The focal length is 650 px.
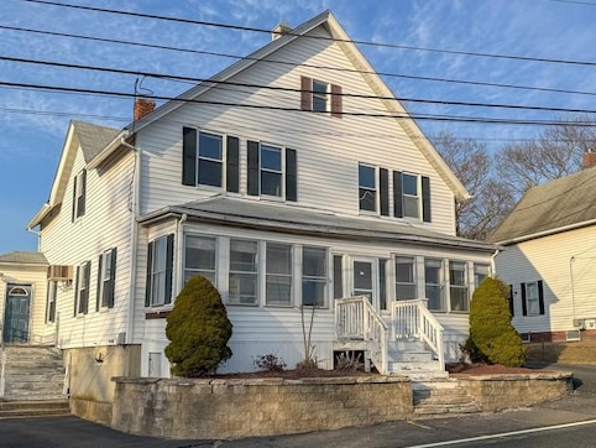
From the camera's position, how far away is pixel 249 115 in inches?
722

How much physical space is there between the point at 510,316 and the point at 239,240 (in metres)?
7.81

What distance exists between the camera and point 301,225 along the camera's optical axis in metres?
16.0

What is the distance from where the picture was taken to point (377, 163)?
2063 centimetres

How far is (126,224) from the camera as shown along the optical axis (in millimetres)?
16382

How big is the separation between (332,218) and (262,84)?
432cm

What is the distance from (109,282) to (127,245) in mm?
1805

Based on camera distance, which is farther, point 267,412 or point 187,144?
point 187,144

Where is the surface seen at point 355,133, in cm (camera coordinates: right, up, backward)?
(178, 281, -2029)

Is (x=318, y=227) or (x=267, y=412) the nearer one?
(x=267, y=412)

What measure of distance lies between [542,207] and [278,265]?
20953mm

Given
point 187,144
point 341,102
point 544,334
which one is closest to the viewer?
point 187,144

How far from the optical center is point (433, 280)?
1901cm

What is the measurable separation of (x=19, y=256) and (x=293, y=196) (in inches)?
465

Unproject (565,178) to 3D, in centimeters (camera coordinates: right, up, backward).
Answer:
(1370, 231, -3368)

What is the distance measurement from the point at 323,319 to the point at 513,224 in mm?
20213

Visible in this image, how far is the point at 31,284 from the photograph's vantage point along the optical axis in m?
24.0

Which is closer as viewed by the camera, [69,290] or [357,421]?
[357,421]

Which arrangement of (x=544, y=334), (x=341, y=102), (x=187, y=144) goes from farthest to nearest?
(x=544, y=334), (x=341, y=102), (x=187, y=144)

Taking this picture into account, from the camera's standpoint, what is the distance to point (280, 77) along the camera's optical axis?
1922 centimetres

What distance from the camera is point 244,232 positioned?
15514 millimetres

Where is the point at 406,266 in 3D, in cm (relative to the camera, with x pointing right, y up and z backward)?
(306, -121, -1855)

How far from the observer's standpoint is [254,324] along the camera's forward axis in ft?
50.3
